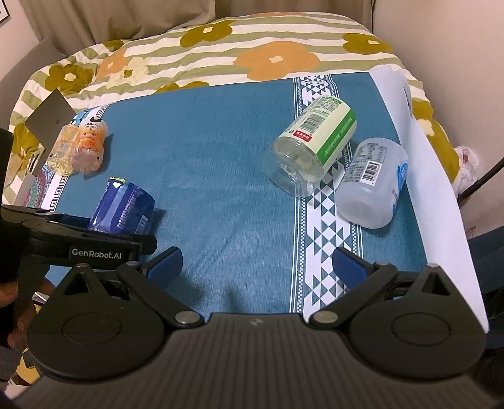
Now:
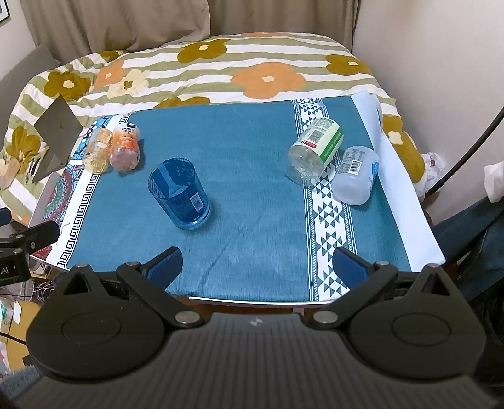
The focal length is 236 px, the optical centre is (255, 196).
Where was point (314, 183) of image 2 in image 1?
[312, 191]
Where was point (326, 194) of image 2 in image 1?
[328, 209]
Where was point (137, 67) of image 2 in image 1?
[139, 54]
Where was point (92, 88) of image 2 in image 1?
[94, 79]
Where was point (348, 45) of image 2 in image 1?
[368, 25]
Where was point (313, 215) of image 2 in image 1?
[305, 242]
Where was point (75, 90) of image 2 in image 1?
[76, 82]
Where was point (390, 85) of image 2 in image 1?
[416, 68]
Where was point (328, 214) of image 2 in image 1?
[328, 241]
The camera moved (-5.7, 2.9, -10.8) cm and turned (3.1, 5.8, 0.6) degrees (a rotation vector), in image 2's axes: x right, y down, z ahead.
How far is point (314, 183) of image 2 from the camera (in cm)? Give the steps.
Match in image 1: (312, 191)
Lens distortion: small
With the camera's turn undone = (312, 191) rotated by (-3.1, -5.8, -0.6) degrees = (287, 203)
Parallax in x = 287 − 314 = -27 px
Pixels from centre = 287 − 255 = 32 px
Depth = (focal length × move right − pixels from centre × move ahead) / parallax = (236 × (-5.7) − 32 × (-10.8)) / (-27) = (-1345.2 − (-345.6)) / (-27) = -999.6 / (-27) = 37.0 cm
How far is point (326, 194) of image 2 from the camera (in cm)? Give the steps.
Match in image 1: (328, 209)
Lens distortion: small
With the camera's turn undone = (328, 209) rotated by (-3.1, -5.8, -0.6) degrees = (303, 221)
Parallax in y = 221 − 194 = 27 px
Pixels from centre = 221 − 196 = 25 px
Depth = (focal length × move down − pixels from centre × move ahead) / parallax = (236 × 2.9 − 25 × (-10.8)) / 27 = (684.4 − (-270)) / 27 = 954.4 / 27 = 35.3 cm
